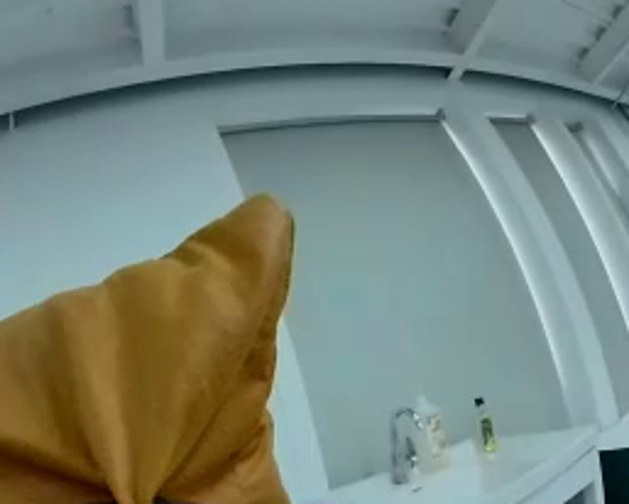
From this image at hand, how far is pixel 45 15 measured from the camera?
1232 millimetres

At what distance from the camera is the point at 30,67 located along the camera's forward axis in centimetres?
134.6

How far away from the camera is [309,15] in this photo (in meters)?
1.997

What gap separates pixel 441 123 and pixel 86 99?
86.87 inches

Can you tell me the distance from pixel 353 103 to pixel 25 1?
1.770 metres

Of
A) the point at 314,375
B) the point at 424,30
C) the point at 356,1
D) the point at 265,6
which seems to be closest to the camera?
the point at 314,375

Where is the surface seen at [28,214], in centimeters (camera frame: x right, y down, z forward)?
(-113.2, -20.7, 121.3)

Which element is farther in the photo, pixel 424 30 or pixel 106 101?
pixel 424 30

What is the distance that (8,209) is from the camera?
1190mm

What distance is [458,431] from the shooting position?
64.95 inches

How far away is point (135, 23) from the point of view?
149.3cm

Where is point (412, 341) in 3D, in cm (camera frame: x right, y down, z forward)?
(45.0, 38.4, 175.3)

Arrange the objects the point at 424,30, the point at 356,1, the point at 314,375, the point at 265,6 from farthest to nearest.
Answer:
the point at 424,30, the point at 356,1, the point at 265,6, the point at 314,375

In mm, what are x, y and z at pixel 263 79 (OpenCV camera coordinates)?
(-224, -943, 2025)

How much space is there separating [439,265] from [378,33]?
1.401m

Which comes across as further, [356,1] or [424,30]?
[424,30]

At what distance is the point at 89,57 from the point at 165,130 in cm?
52.9

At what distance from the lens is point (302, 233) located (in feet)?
5.884

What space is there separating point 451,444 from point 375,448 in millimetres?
396

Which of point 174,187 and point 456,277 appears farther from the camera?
point 456,277

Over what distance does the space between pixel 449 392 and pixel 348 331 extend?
0.558 meters

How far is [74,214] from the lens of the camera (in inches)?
50.73

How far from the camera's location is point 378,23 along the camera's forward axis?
2.243 metres
